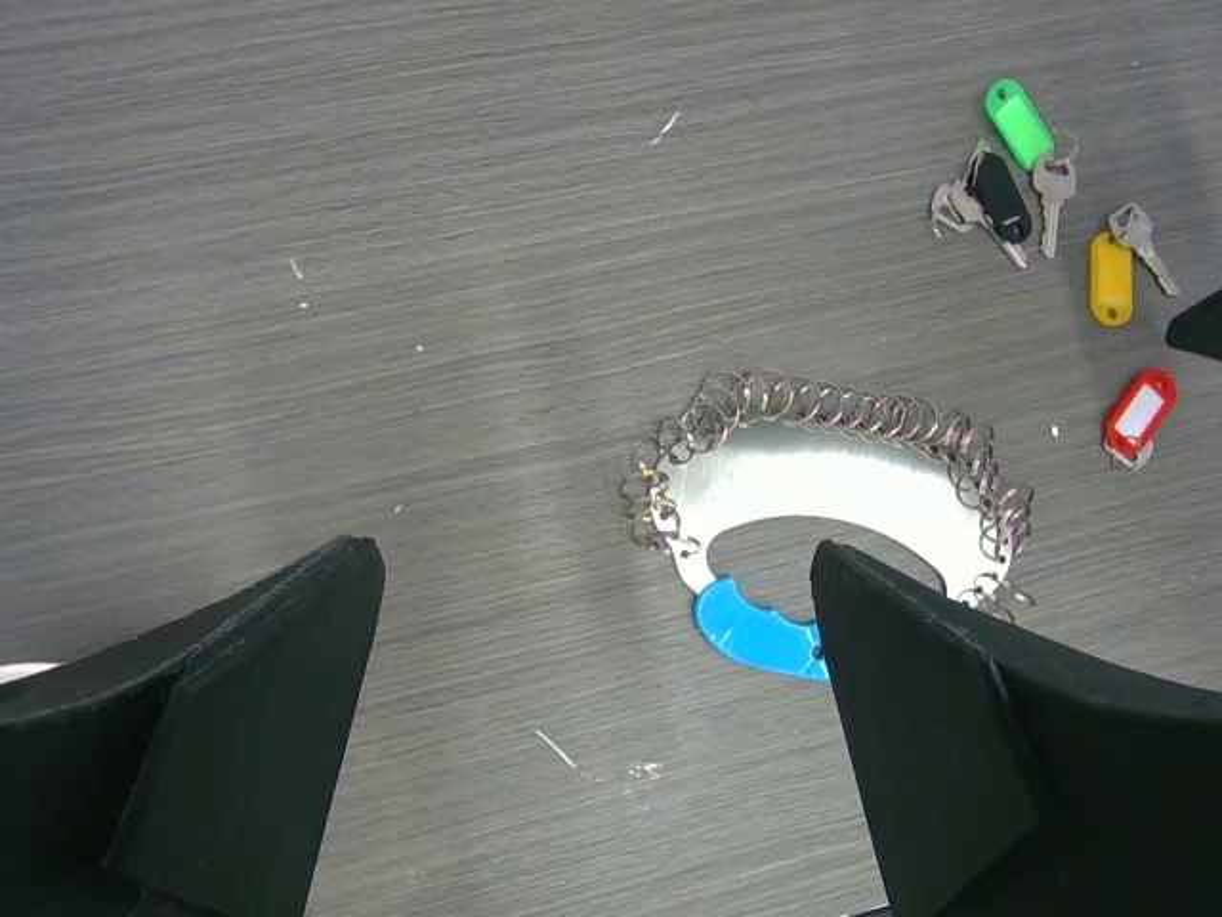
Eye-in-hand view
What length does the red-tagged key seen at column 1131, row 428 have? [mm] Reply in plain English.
I'd put the red-tagged key seen at column 1131, row 428 at 52 millimeters.

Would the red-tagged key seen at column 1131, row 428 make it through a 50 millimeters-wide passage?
Yep.

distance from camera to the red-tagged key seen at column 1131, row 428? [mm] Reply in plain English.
Around 358 millimeters.

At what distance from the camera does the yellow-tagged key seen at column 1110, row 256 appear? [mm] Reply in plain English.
It's roughly 370 millimeters from the lens.

